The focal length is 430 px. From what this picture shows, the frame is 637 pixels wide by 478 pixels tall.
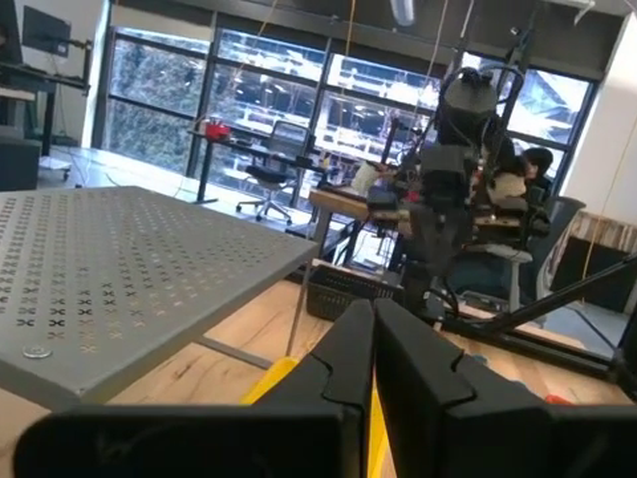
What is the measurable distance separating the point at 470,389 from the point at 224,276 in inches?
10.03

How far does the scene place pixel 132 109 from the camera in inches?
178.54

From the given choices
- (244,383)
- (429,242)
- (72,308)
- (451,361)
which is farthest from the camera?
(429,242)

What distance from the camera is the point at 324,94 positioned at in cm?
407.6

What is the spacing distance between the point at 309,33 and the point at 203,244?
414.1 cm

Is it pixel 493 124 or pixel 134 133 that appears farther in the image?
pixel 134 133

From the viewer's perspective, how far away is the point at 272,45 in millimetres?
4120

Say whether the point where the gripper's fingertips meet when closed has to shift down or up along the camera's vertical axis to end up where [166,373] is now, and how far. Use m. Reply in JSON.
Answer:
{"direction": "down", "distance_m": 0.115}

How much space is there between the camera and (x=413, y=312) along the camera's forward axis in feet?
2.38

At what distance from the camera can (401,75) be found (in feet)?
12.80

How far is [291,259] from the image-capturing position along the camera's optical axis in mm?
382

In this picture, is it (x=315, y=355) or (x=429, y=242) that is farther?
(x=429, y=242)

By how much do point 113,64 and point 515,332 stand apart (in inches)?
193.80

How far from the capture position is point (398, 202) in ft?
1.72

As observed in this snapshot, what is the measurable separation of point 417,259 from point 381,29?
12.194 feet

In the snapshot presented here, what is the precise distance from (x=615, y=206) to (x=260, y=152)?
3353mm

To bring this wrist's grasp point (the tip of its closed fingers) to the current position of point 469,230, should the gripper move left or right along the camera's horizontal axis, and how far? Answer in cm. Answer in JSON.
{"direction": "right", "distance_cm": 16.1}

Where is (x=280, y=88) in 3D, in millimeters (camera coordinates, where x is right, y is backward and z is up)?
(-360, -4157, 1447)

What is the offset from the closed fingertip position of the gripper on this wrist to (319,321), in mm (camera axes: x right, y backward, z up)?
(-13, -537, -105)

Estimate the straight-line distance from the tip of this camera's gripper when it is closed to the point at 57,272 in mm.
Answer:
206

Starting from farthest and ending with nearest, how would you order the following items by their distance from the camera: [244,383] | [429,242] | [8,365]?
[429,242] > [244,383] > [8,365]

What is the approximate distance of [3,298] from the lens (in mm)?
203

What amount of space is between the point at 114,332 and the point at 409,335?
0.16 m

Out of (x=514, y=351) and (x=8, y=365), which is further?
(x=514, y=351)

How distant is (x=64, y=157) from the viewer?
14.310ft

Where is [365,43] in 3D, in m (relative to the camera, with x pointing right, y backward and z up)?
(0.434, -3.929, 1.795)

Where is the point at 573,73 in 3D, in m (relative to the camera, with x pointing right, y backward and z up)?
(2.287, -3.729, 1.480)
